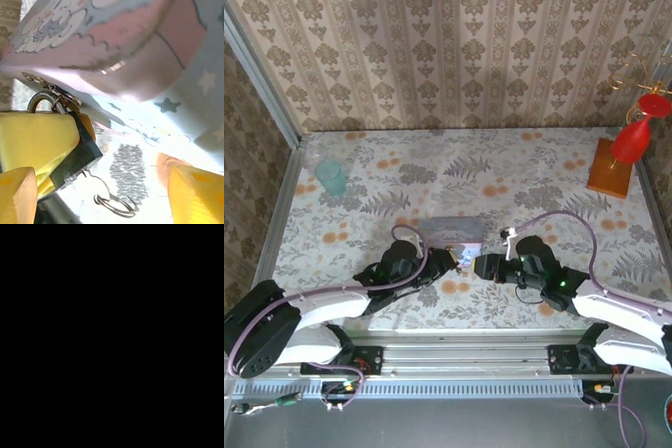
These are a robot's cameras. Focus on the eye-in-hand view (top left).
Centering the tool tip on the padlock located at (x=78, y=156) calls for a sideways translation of 1 centimeter left.
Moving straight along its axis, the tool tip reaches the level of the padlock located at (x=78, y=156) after 3 centimeters.
